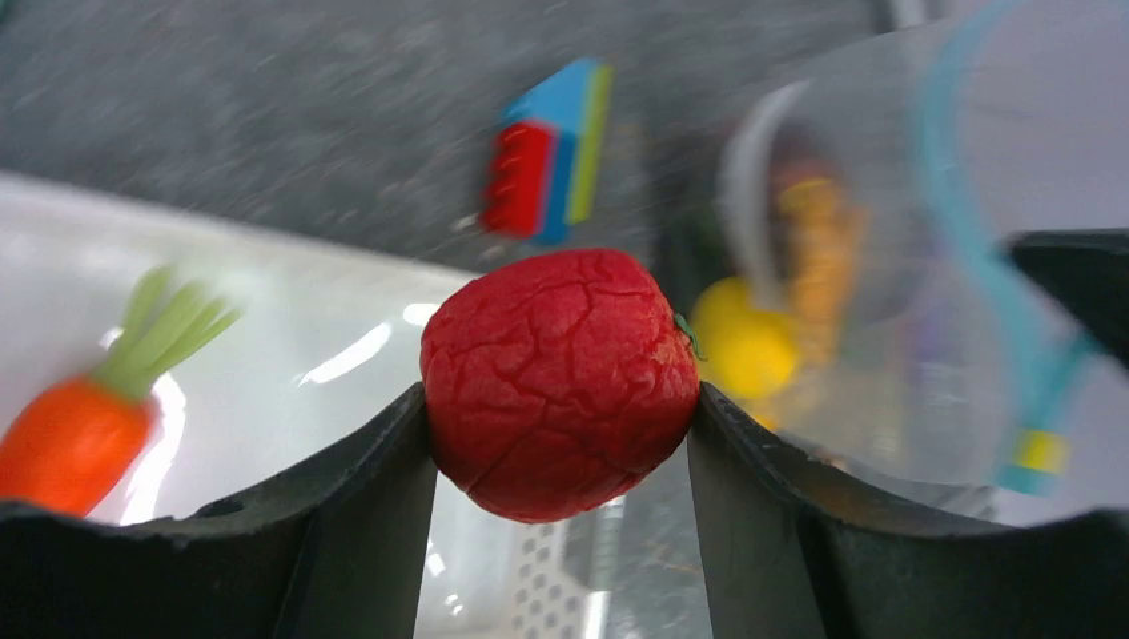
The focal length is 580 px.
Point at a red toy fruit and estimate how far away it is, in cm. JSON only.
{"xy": [559, 381], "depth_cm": 11.2}
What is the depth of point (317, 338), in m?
0.290
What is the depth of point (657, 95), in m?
0.408
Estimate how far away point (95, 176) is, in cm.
24.5
